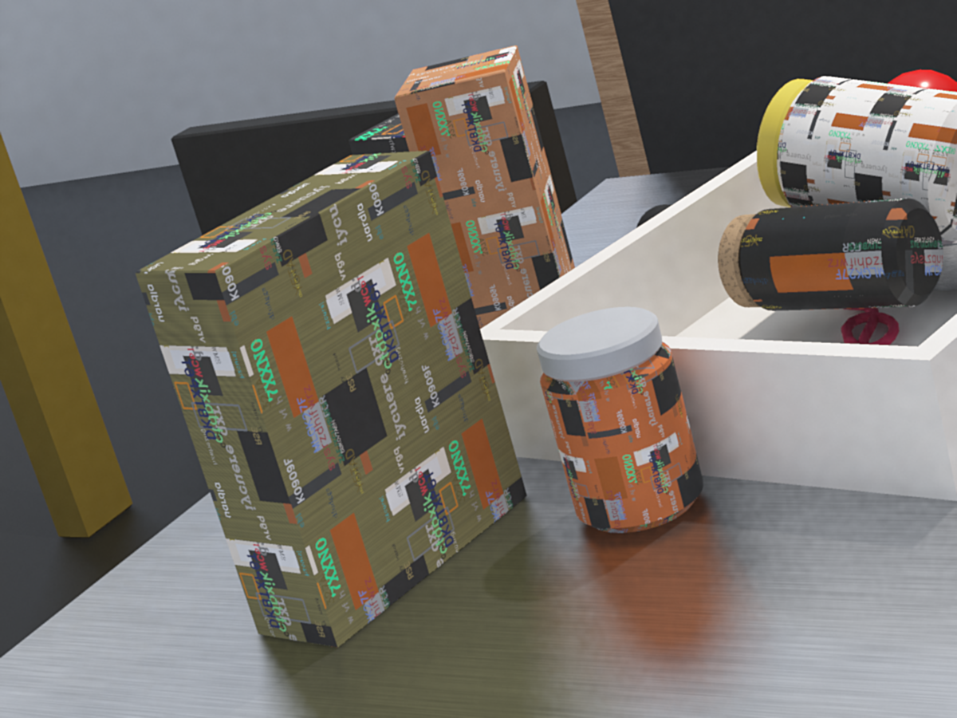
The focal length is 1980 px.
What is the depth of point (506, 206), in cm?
121.5
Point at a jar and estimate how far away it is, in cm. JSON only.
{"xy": [860, 146], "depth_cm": 114.9}
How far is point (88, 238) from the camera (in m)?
4.76
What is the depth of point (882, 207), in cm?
111.1
